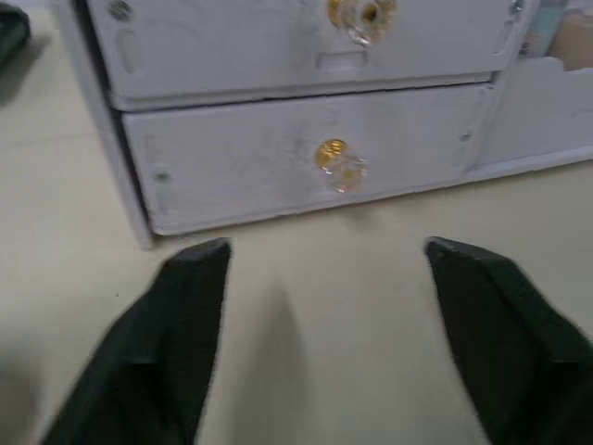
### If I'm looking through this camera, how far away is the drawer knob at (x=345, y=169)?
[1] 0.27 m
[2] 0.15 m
[2] 0.15 m

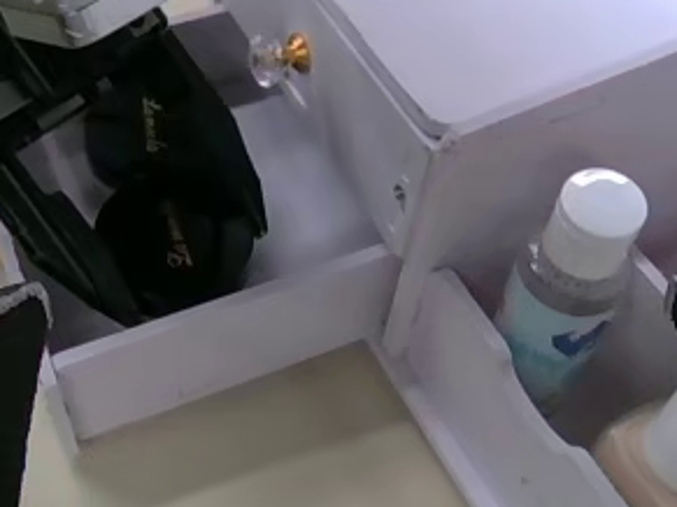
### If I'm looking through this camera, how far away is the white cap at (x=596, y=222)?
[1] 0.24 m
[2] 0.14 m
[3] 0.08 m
[1] 0.24 m

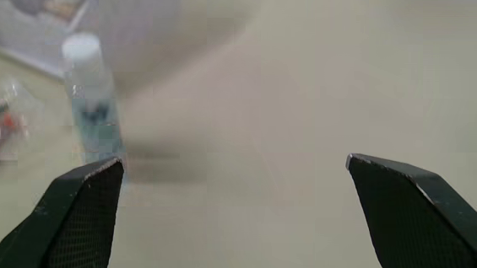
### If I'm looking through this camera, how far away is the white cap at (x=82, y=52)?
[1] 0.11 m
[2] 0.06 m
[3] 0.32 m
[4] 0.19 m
[4] 0.19 m

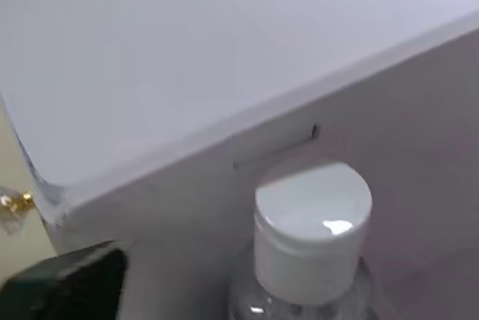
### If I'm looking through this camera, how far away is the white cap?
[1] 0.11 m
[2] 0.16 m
[1] 0.11 m

